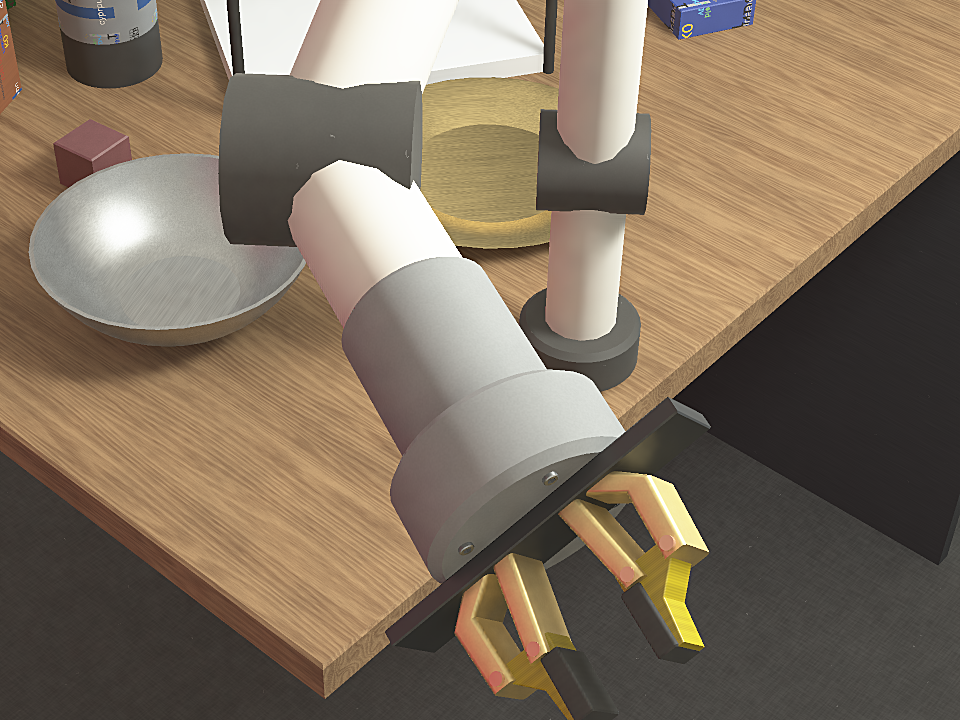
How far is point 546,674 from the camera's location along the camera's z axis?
50.6cm

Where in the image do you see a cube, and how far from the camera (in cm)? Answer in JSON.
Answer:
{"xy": [89, 151], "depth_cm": 122.7}

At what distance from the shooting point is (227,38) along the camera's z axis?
1.379 m

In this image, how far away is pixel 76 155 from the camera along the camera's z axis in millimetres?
1227

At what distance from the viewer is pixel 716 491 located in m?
2.008

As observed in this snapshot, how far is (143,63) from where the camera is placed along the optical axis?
1352 mm

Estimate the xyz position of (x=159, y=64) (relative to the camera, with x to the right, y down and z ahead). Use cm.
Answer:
(-25.4, -23.4, 137.3)

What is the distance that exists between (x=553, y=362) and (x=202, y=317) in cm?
24.0

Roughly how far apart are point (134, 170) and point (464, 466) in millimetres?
748

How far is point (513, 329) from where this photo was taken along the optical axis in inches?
21.48

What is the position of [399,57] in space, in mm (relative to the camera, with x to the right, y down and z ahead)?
(-28, -105, 599)

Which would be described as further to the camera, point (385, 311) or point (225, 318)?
point (225, 318)

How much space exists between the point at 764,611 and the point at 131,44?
945mm

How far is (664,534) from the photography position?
1.622ft

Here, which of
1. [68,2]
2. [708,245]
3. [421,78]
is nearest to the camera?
[421,78]

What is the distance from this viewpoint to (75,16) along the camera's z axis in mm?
1314

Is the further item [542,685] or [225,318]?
[225,318]

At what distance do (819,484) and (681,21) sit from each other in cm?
75.4
